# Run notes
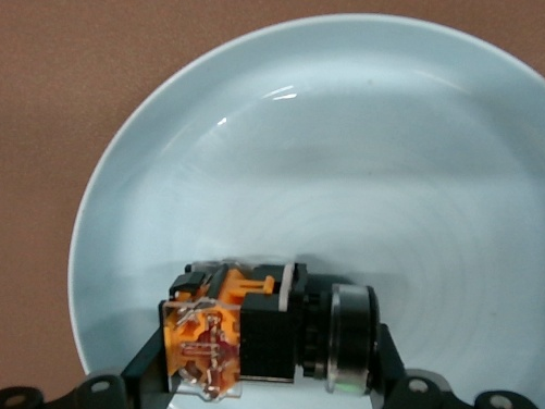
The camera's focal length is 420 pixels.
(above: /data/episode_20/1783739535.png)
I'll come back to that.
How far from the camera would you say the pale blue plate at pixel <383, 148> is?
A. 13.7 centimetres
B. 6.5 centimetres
A
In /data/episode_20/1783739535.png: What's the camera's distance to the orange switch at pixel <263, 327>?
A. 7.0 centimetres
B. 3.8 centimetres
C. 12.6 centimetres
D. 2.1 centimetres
C
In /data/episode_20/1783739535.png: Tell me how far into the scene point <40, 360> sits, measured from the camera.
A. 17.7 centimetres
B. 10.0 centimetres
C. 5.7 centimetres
A
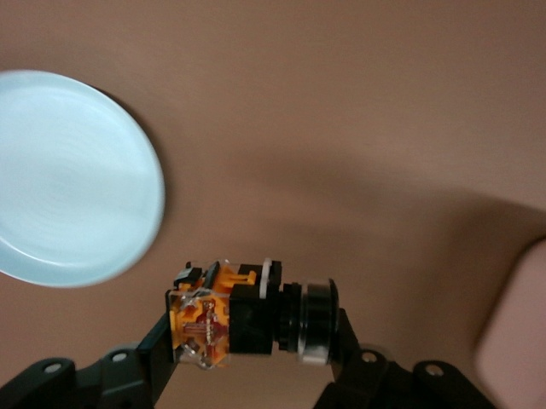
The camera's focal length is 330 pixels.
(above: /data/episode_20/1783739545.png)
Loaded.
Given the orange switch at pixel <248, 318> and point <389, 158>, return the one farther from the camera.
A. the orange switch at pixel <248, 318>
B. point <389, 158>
B
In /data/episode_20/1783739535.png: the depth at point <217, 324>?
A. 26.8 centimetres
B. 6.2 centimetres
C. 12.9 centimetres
C
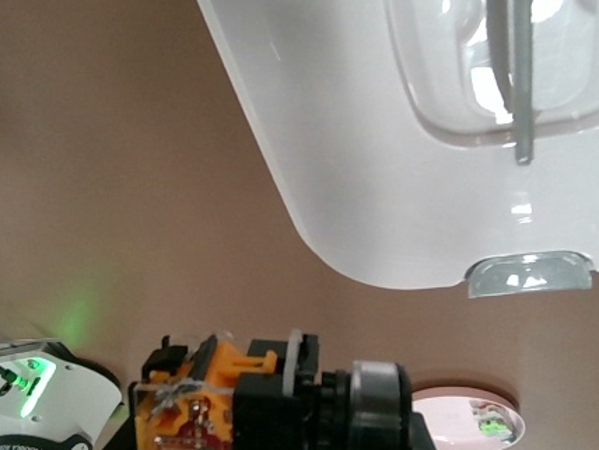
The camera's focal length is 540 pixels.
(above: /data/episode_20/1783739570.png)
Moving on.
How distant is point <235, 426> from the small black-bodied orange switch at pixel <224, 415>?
0.4 centimetres.
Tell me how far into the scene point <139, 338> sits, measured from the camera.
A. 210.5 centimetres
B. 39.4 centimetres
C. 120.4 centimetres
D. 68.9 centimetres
D
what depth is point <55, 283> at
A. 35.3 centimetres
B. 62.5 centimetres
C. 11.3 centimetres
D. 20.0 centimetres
B
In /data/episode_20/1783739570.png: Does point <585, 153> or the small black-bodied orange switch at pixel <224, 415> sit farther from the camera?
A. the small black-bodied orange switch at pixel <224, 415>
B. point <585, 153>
B
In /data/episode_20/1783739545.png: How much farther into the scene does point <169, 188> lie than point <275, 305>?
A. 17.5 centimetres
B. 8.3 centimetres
A
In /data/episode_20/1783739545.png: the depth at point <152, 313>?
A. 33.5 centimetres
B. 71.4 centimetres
A
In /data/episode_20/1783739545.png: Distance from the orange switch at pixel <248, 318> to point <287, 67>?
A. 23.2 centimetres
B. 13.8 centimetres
A
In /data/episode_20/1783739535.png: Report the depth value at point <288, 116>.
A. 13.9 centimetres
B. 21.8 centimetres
A
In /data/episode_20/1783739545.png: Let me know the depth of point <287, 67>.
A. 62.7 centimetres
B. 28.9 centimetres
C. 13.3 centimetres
B
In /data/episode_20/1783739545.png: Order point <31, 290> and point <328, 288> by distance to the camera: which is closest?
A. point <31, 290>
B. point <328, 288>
B
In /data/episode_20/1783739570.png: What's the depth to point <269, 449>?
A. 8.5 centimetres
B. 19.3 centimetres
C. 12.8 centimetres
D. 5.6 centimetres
C
